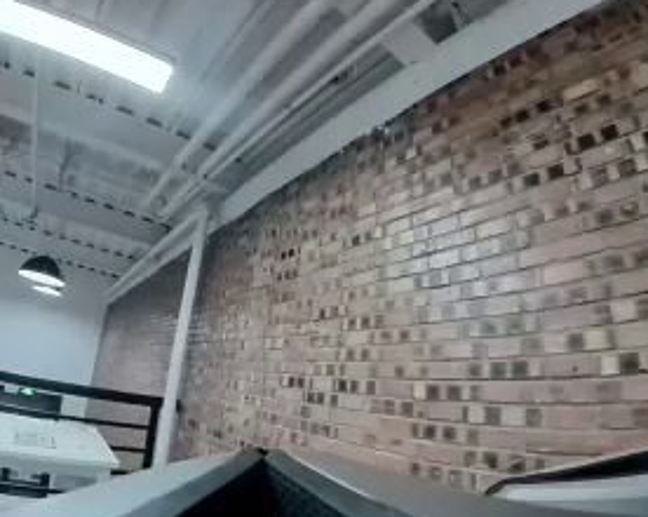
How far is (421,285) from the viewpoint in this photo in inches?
49.08

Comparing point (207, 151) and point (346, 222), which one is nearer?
point (346, 222)

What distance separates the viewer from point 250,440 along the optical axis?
1.680 m

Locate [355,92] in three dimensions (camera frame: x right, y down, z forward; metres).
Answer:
(0.222, -1.058, 2.199)

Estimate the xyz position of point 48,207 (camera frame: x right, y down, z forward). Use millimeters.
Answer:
(-3204, -650, 3401)

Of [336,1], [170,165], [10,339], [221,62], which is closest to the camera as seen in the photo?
[336,1]

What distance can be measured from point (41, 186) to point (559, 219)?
4.712 meters

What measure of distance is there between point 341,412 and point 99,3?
97.70 inches

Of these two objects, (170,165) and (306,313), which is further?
(170,165)

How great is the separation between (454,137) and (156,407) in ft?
8.505

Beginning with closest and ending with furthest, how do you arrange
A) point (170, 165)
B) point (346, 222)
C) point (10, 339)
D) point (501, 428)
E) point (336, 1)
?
point (501, 428) → point (336, 1) → point (346, 222) → point (170, 165) → point (10, 339)

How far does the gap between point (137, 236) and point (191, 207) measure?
4.169 ft

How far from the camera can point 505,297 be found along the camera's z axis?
1015 mm

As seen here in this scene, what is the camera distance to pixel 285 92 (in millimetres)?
1752

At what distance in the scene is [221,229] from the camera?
2.826 metres

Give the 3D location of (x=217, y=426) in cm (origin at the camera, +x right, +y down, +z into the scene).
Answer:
(-62.9, 102.9, 195.2)

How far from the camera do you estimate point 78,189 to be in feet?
11.615

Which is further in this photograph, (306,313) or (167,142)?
(167,142)

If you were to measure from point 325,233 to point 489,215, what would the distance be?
0.818 metres

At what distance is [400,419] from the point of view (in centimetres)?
113.1

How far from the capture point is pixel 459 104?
134.2 centimetres

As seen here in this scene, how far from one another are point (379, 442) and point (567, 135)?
1159 millimetres

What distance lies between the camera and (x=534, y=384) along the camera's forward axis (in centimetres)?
87.8
